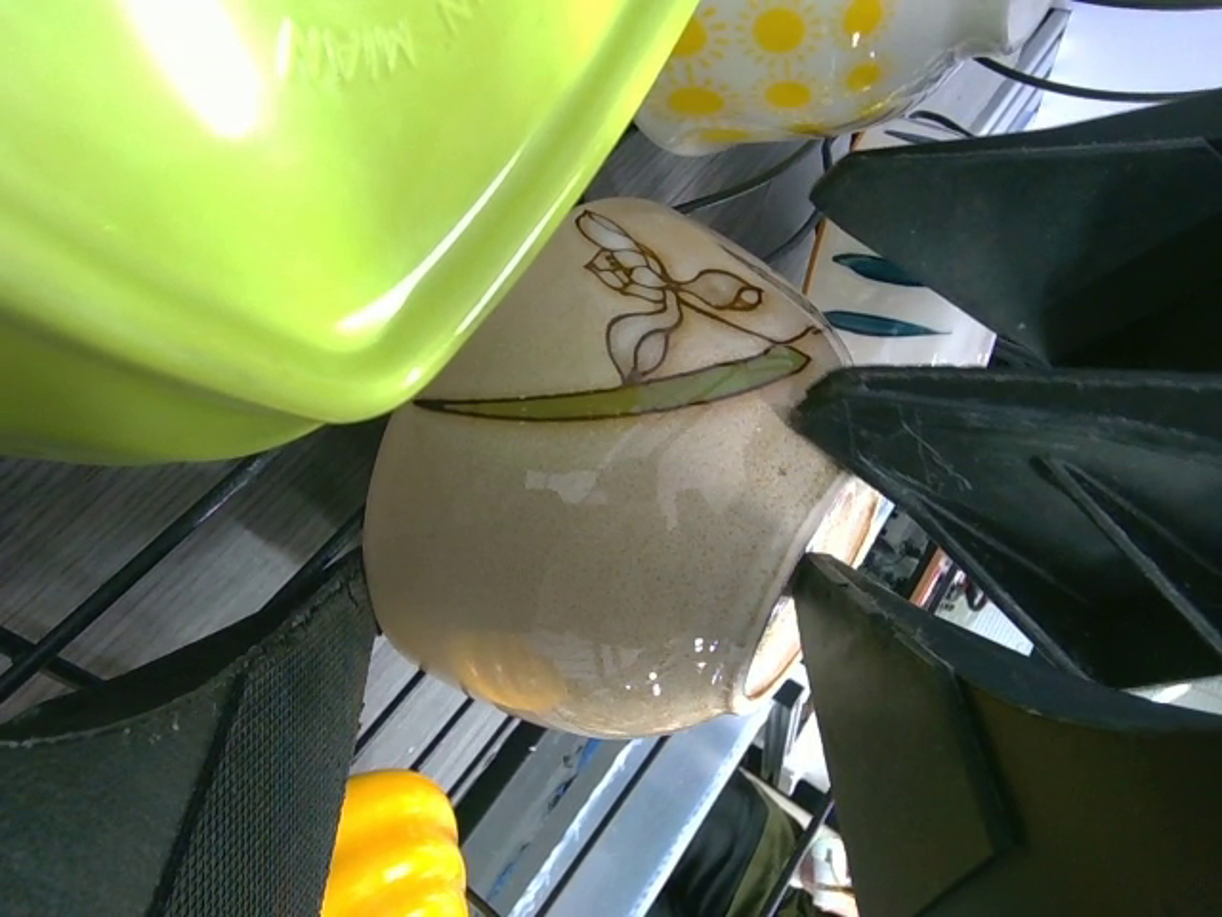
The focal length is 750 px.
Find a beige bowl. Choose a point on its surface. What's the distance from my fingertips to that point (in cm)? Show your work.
Where the fingertips would meet: pixel (595, 554), depth ≈ 14.9 cm
Beige bowl: pixel (600, 501), depth ≈ 11.2 cm
Ahead = object depth − fingertip depth = 11.2 − 14.9 = -3.7 cm
Right of the fingertips ≈ 0.2 cm
Down from the fingertips ≈ -1.2 cm
Straight-line distance = √(ahead² + right² + down²) = √((-3.7)² + 0.2² + (-1.2)²) = 3.9 cm
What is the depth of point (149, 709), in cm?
7.1
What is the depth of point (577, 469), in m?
0.11
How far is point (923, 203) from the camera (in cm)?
14.7
